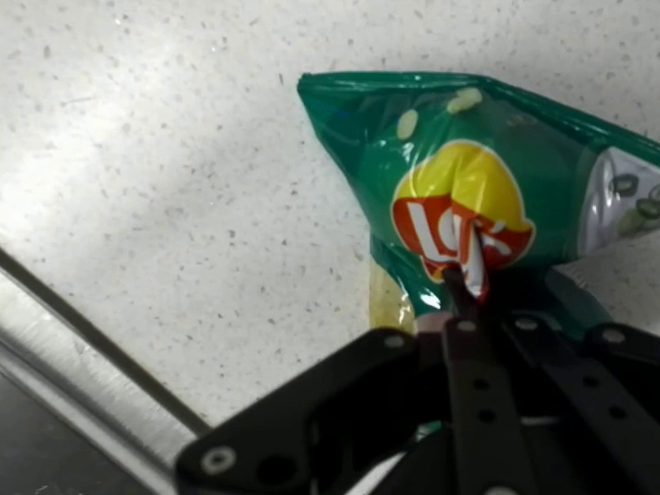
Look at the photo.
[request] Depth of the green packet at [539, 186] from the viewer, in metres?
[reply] roughly 0.135 m
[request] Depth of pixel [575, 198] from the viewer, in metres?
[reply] roughly 0.136 m
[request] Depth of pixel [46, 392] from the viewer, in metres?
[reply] roughly 0.246 m
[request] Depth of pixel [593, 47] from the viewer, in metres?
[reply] roughly 0.188 m
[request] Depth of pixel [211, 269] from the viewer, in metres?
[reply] roughly 0.224 m
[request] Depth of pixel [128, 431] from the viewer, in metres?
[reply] roughly 0.249 m
